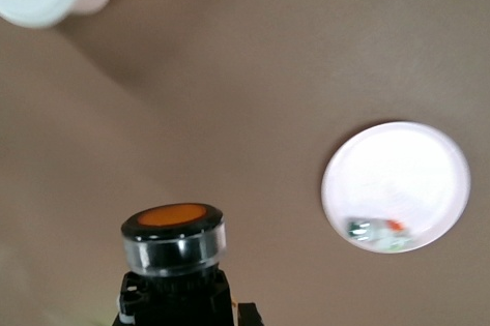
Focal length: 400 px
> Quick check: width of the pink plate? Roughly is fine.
192 mm
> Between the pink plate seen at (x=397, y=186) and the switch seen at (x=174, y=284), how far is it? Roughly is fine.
497 mm
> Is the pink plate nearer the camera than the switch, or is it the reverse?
the switch
